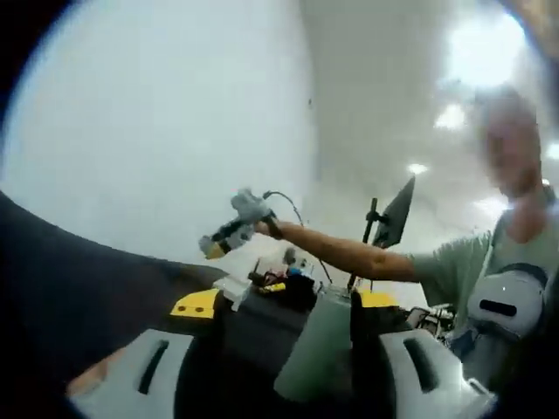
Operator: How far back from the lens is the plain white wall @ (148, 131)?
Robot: 13.9 inches.
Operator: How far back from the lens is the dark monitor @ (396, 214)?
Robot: 33.5 inches.
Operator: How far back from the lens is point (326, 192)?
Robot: 107.3 inches.
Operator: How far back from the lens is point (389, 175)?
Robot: 87.8 inches.
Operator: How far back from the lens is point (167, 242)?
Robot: 21.2 inches.
